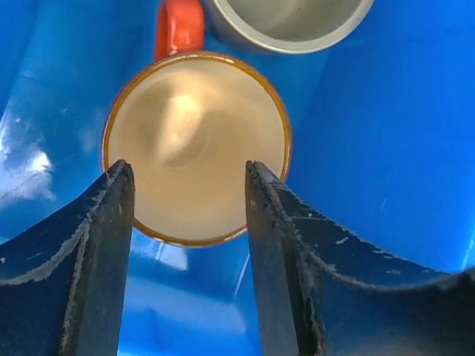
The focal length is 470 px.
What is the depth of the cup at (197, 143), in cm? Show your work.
Actual span ≈ 6.4 cm
Edges: (153, 237), (237, 59)
Span in the image = sqrt((237 - 153)^2 + (237 - 59)^2) = 197 px
Distance = focal length * actual span / span in the image = 470 * 6.4 / 197 = 15.3 cm
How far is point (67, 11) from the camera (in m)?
0.20
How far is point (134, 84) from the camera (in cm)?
15.0
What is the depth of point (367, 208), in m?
0.16
